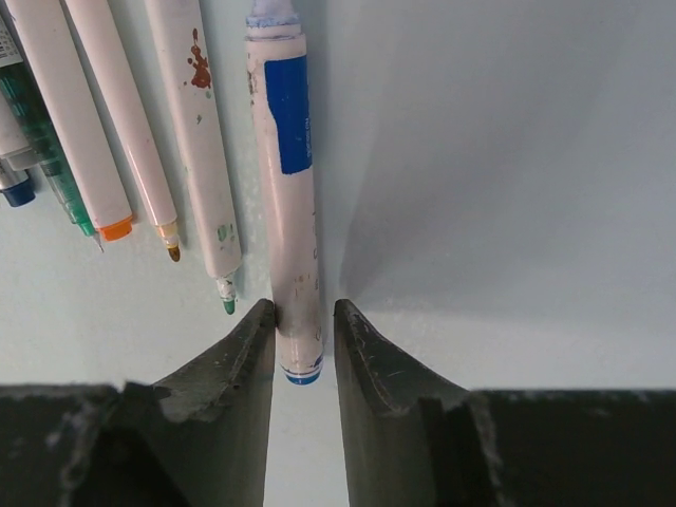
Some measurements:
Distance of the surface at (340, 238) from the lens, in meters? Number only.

0.140

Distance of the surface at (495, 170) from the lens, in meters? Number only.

0.120

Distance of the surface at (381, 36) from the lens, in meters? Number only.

0.108

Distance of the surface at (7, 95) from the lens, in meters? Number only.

0.129

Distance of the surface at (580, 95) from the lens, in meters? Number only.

0.107

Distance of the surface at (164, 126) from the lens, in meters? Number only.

0.130

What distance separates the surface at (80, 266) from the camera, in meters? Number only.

0.173

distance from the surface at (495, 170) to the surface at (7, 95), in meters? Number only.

0.143

